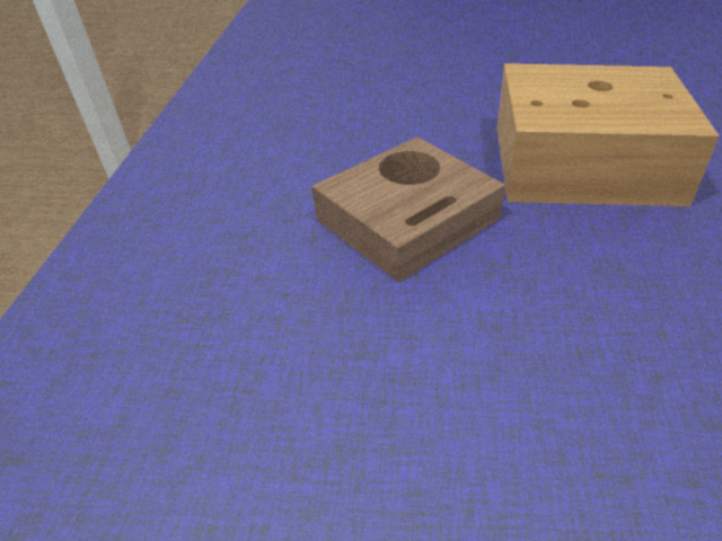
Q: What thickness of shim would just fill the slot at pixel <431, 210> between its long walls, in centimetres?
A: 0.7 cm
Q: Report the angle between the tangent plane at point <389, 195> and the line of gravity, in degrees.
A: 90°
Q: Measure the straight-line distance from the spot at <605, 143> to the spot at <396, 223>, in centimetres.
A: 12.4 cm
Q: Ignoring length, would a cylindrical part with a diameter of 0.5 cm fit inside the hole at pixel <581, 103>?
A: yes
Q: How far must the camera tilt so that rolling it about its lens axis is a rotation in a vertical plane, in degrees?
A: 43°
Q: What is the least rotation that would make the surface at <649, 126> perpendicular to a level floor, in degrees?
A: 90°
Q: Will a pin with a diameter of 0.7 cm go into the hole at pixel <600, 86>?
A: yes
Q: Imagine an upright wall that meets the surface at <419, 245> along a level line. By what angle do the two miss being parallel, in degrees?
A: 0°
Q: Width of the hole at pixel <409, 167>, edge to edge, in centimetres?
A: 3.5 cm
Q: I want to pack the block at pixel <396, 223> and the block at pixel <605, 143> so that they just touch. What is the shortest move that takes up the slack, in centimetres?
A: 1.5 cm
